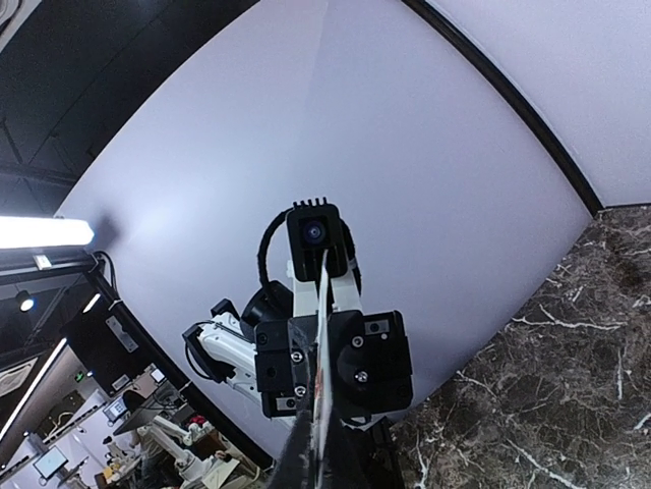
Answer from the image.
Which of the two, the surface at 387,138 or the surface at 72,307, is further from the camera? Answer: The surface at 72,307 sits farther back.
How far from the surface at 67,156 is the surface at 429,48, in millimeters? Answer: Approximately 3248 mm.
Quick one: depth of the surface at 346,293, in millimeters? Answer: Close to 247 mm.
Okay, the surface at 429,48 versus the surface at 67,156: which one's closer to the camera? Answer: The surface at 429,48, it seems.
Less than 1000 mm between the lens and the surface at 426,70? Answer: yes
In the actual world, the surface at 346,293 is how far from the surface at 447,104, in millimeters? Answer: Around 631 mm.
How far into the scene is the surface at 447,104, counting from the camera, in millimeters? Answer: Maybe 698 mm.
